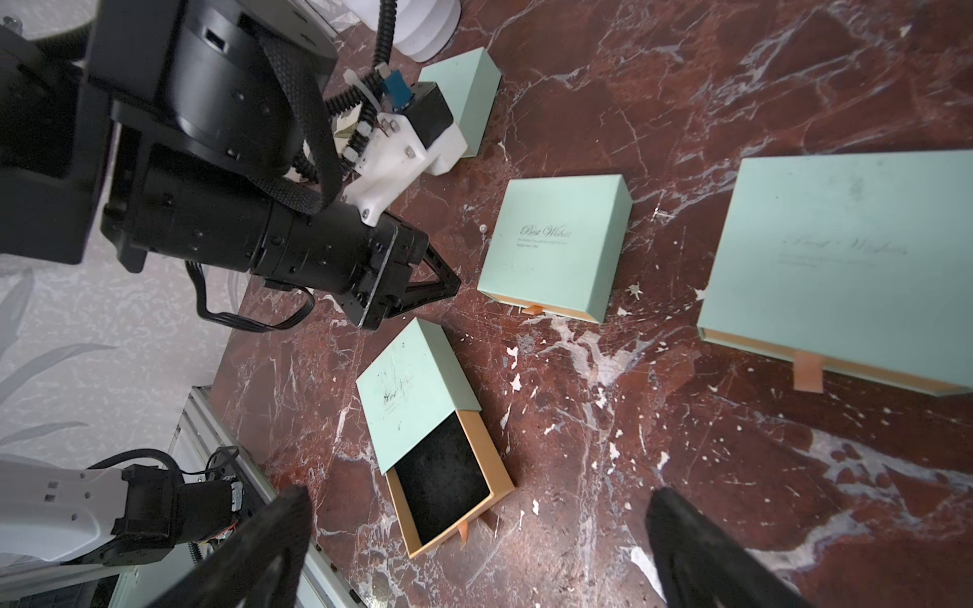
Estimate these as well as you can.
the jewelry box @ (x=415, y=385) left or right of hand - left
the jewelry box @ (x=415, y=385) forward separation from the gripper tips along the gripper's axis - 0.166 m
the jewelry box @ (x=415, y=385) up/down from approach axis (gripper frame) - 0.095 m down
